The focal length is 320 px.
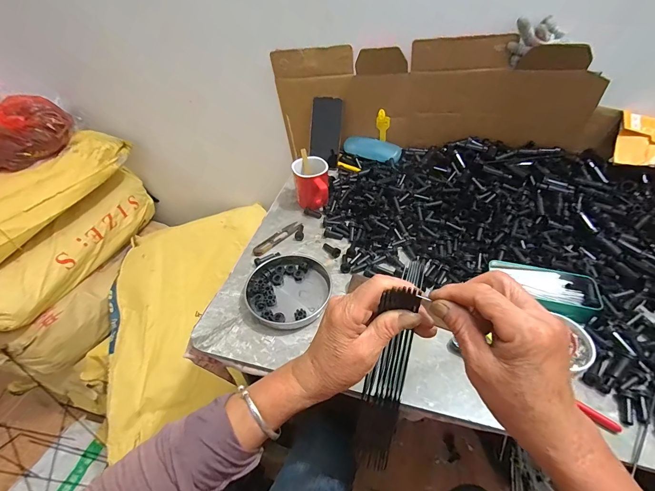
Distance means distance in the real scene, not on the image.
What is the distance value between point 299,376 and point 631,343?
1.587 ft

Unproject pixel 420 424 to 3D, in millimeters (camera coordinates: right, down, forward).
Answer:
(322, 622, 1107)

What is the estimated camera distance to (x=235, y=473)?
0.940ft

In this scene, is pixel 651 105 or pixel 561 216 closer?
pixel 561 216

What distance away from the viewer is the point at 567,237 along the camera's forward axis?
61.3cm

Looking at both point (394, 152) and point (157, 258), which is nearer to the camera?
point (394, 152)

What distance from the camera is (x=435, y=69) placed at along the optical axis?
686 mm

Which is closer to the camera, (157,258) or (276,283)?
(276,283)

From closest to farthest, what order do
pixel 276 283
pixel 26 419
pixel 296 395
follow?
pixel 296 395 → pixel 276 283 → pixel 26 419

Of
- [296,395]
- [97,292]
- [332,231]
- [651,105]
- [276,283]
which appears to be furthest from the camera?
[97,292]

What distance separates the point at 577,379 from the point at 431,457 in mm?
821

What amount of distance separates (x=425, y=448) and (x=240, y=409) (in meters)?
1.04

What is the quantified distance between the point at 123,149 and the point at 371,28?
88.6 centimetres

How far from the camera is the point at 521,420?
209mm

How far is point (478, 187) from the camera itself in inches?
26.39

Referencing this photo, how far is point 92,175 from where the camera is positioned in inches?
37.09

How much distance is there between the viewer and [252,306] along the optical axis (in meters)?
0.52

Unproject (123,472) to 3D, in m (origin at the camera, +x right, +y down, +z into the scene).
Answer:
(-0.176, 0.196, 0.274)

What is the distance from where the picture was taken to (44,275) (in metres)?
0.87

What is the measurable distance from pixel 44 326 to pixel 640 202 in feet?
4.80

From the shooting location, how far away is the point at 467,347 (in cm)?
23.3

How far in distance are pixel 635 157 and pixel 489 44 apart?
0.37 metres

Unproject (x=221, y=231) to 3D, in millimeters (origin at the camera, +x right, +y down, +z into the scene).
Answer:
(-347, -44, 1038)
